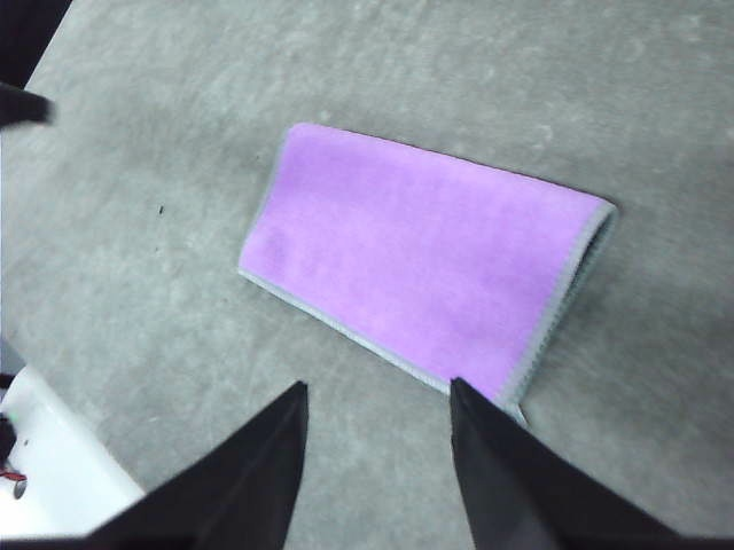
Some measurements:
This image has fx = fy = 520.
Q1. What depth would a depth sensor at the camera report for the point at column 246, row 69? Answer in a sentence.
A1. The point at column 246, row 69 lies at roughly 0.473 m from the camera.

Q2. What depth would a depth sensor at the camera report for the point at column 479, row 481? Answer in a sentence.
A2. The point at column 479, row 481 lies at roughly 0.098 m from the camera.

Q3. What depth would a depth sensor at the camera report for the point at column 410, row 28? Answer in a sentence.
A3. The point at column 410, row 28 lies at roughly 0.380 m from the camera.

